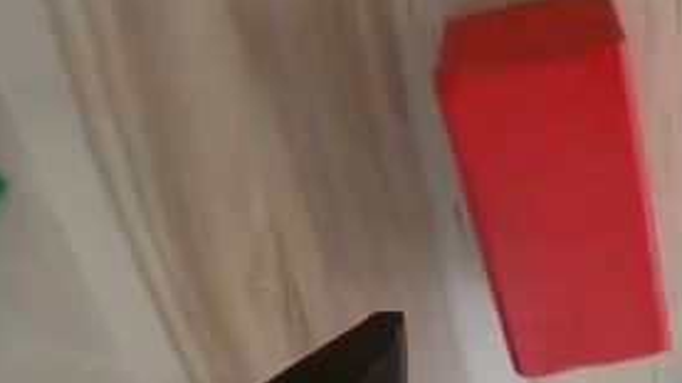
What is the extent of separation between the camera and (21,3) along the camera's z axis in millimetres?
163

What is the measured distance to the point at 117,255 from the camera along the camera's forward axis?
189 mm

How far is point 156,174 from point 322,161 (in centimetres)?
3.4

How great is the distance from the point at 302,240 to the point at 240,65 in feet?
0.133

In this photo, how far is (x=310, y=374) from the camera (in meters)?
0.087

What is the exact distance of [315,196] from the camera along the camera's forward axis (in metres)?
0.173

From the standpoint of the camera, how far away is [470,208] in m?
0.131

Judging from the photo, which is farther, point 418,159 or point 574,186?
point 418,159

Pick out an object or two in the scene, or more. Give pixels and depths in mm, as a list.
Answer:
- red block (552,181): 125 mm

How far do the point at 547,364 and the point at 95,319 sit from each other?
10.8cm

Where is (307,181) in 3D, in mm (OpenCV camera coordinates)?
(-6, -2, 172)

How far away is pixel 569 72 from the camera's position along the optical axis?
0.383 feet

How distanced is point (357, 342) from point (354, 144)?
0.243 feet

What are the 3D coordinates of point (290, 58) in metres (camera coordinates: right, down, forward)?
(-0.009, -0.025, 0.159)

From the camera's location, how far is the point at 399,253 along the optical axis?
0.177 m

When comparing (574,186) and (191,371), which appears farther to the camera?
(191,371)

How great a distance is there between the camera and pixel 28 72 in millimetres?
170

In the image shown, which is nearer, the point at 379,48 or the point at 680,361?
the point at 379,48
